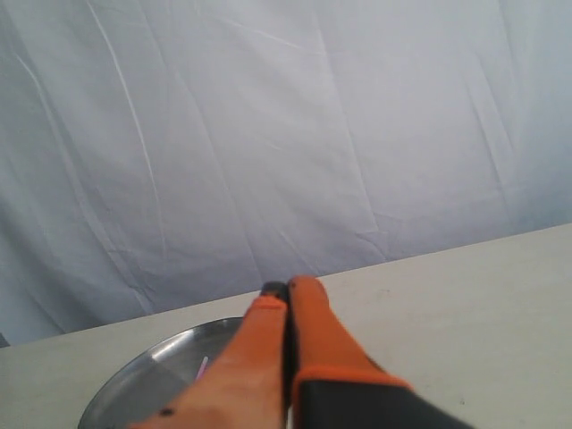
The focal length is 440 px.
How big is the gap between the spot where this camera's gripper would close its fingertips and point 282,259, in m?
0.76

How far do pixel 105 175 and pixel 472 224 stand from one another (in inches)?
27.45

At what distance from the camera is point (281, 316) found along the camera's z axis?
0.10m

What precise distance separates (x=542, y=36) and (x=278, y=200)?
1.695ft

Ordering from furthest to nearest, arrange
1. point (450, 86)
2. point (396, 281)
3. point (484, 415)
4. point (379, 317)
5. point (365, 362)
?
point (450, 86) > point (396, 281) > point (379, 317) > point (484, 415) > point (365, 362)

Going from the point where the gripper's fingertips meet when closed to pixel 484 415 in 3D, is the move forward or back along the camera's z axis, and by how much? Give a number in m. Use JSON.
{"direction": "forward", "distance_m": 0.259}

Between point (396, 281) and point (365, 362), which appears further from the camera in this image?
point (396, 281)

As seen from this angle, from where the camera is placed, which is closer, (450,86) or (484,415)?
(484,415)

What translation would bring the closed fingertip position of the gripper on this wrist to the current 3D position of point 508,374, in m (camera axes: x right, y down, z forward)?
(0.210, 0.136, 0.296)

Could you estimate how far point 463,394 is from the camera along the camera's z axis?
1.337 feet

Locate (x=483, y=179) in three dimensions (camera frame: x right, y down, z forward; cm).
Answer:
(35.6, -3.0, 79.3)

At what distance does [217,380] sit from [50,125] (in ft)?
2.88

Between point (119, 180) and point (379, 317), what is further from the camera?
point (119, 180)

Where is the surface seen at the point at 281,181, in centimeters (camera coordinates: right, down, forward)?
(-0.7, -2.6, 82.1)

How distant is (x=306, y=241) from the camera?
0.85 m

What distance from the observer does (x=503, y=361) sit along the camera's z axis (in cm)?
43.5

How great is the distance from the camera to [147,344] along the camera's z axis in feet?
2.24

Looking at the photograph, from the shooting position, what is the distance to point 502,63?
0.73 metres

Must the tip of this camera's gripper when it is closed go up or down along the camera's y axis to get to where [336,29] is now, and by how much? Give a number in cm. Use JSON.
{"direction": "up", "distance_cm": 30.4}

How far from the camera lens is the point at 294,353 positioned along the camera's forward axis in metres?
0.10

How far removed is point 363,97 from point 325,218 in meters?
0.23

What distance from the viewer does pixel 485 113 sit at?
0.76m

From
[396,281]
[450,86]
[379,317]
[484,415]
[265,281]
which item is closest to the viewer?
[484,415]

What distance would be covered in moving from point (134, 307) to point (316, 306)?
3.018 feet

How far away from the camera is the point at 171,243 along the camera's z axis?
88.1 cm

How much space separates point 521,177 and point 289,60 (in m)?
0.46

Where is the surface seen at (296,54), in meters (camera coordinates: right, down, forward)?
(0.020, -0.239, 0.744)
